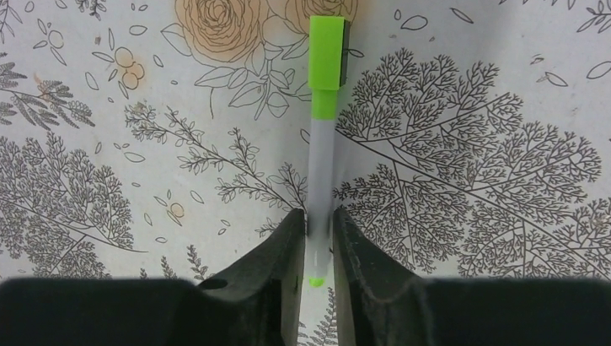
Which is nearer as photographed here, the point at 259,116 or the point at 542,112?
the point at 542,112

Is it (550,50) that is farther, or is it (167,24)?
(167,24)

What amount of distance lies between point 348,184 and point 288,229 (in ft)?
0.131

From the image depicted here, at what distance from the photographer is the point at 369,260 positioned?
0.296ft

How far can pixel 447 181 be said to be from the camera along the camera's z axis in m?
0.135

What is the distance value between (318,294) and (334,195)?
0.164ft

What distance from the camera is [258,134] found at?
0.500 ft

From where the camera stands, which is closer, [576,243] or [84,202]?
[576,243]

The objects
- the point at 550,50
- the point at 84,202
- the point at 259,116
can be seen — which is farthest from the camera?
the point at 84,202

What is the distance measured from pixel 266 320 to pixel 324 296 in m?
0.105

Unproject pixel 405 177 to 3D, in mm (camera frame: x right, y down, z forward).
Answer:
(39, 2, 139)

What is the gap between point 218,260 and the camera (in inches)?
7.05

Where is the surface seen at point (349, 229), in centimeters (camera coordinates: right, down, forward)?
(1.4, 1.8, 11.7)

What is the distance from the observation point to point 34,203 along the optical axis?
0.677 feet

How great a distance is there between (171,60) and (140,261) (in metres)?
0.107

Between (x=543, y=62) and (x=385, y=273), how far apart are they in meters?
0.089

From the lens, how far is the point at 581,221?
4.90 inches

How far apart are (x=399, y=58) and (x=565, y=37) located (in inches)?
2.03

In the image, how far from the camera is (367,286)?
0.236 feet

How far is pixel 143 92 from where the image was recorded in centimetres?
16.3

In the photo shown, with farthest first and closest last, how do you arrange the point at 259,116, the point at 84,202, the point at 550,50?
the point at 84,202
the point at 259,116
the point at 550,50

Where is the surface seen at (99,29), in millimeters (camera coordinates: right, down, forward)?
(-89, -62, 160)

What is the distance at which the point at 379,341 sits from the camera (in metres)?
0.054
